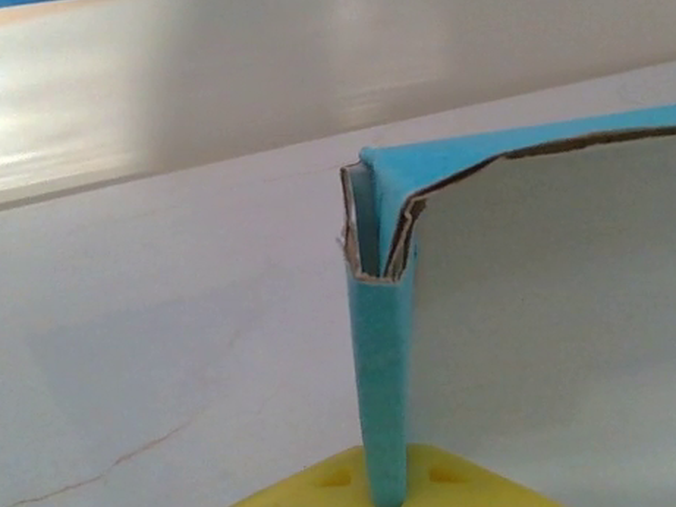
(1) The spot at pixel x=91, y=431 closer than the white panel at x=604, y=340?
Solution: no
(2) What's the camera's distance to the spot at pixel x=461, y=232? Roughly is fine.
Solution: 80 mm
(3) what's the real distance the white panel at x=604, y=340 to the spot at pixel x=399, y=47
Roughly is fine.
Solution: 437 mm
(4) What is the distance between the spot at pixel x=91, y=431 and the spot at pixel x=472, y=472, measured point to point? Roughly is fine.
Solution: 186 mm
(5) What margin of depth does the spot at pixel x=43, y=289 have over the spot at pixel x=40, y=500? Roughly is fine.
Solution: 126 mm
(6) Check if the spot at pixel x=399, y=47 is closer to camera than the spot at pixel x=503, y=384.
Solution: no
